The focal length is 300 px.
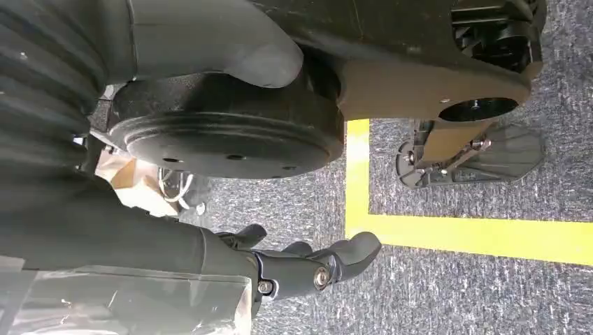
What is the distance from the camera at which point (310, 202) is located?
0.878 m

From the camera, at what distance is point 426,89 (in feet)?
0.693

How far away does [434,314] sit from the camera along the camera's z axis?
62.3cm

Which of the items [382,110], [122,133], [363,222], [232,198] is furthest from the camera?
[232,198]

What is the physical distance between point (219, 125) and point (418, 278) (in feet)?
2.118

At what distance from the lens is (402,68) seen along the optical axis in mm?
179

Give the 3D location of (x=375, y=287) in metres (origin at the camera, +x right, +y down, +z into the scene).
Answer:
(0.187, 0.279, 0.715)

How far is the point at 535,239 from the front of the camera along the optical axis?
0.525 metres

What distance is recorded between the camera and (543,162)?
0.532 metres

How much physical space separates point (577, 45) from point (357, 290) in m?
0.653

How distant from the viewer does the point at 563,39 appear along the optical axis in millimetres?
525

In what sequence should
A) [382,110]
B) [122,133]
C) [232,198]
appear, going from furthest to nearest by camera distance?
[232,198] → [382,110] → [122,133]

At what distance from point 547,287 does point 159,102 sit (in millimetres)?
654

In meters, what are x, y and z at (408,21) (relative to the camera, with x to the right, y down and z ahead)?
(0.064, -0.085, 0.173)

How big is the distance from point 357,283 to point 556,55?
0.617m

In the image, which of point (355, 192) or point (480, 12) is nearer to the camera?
point (480, 12)

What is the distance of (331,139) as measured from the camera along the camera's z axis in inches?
6.56

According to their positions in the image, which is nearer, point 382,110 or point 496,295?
point 382,110

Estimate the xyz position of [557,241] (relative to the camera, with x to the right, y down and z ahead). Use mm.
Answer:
(440, 122, 505)

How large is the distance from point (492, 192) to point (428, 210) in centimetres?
12.8

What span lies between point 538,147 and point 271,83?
592 millimetres

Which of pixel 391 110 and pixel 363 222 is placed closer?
pixel 391 110

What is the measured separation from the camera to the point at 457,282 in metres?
0.599
